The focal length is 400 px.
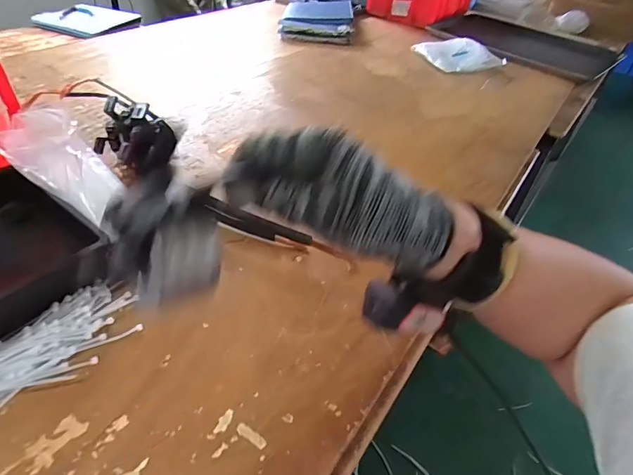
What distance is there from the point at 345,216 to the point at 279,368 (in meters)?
0.277

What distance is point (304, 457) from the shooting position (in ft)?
1.233

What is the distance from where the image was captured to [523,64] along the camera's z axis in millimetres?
1139

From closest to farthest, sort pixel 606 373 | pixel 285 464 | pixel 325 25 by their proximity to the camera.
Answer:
pixel 606 373 → pixel 285 464 → pixel 325 25

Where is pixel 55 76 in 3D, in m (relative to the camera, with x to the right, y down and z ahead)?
(-0.626, -0.386, 0.962)

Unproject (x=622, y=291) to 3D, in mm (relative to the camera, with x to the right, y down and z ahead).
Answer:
(223, 40, 293)

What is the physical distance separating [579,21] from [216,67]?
4.618ft

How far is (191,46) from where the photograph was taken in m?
1.212

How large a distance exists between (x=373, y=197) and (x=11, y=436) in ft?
1.320

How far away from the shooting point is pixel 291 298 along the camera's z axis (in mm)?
507

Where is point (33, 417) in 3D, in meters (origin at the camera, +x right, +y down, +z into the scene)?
(-0.271, 0.172, 0.383)

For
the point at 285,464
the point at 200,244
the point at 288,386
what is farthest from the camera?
the point at 288,386

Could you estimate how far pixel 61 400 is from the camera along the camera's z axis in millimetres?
398

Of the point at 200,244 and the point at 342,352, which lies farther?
the point at 342,352

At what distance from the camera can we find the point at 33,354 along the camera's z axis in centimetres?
42.1

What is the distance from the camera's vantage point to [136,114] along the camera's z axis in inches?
25.82

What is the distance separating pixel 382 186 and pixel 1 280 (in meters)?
0.496

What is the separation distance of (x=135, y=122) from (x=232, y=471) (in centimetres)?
56.8

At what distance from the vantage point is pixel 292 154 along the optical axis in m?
0.221

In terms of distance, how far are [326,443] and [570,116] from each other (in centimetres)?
96.6

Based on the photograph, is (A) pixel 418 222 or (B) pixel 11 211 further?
(B) pixel 11 211

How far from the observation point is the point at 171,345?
0.451 m

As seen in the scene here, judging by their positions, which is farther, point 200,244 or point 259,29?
point 259,29
